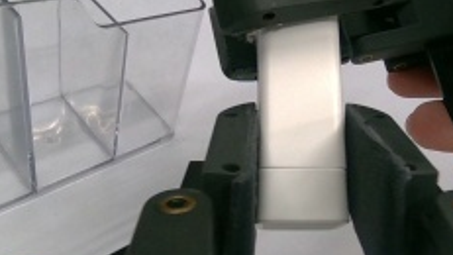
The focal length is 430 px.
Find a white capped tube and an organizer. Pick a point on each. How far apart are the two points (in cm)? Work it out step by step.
White capped tube: at (301, 138), depth: about 9.2 cm
Organizer: at (2, 99), depth: about 15.1 cm
Gap in the image plane: about 10.3 cm
Depth gap = 15.1 - 9.2 = 5.9 cm
Total distance = sqrt(gap in the image plane^2 + depth gap^2) = sqrt(10.3^2 + 5.9^2) = 11.9 cm
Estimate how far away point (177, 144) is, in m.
0.25
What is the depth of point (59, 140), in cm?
18.7
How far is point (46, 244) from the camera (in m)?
0.18
